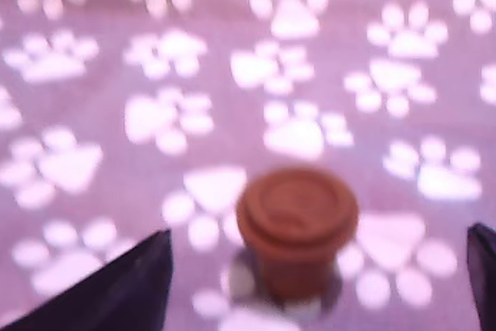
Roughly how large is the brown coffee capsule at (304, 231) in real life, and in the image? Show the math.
True size ≈ 3.2 cm
Edge pixels: (278, 171), (327, 284)
Size in the image = √((327 - 278)² + (284 - 171)²) = 123 px
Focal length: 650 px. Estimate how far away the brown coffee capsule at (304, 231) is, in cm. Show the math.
Depth = focal length · true size / size in the image = 650 · 3.2 / 123 = 16.9 cm
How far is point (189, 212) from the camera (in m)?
0.20
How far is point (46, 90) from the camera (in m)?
0.24
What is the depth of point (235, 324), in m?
0.17
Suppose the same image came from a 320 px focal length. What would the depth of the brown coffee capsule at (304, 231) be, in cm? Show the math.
Depth = focal length · true size / size in the image = 320 · 3.2 / 123 = 8.3 cm
